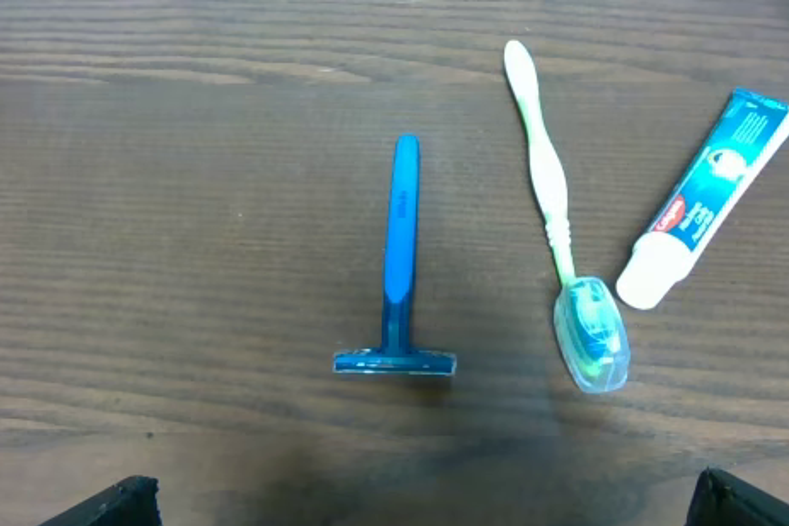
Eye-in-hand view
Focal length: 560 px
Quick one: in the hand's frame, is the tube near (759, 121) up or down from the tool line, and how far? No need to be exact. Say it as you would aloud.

Four centimetres up.

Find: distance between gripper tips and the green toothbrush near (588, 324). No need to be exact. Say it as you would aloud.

Eleven centimetres.

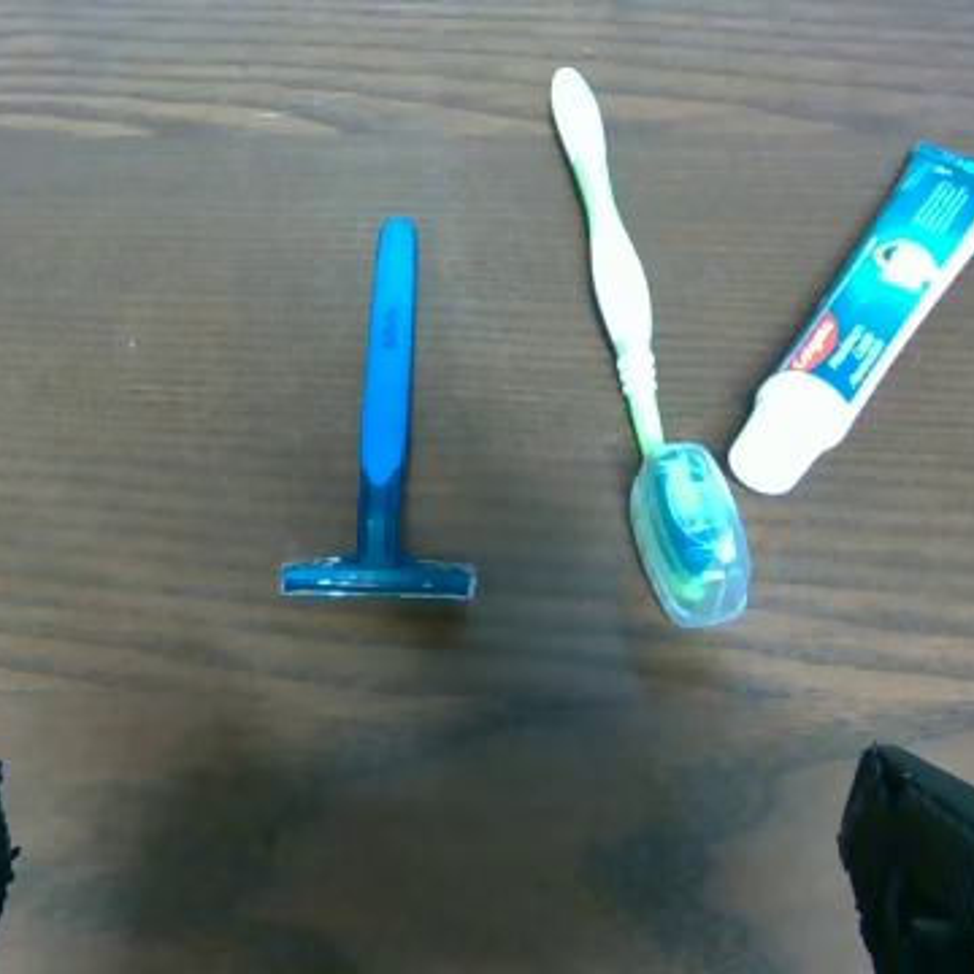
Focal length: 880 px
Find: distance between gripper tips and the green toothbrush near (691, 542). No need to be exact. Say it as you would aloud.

Eleven centimetres.

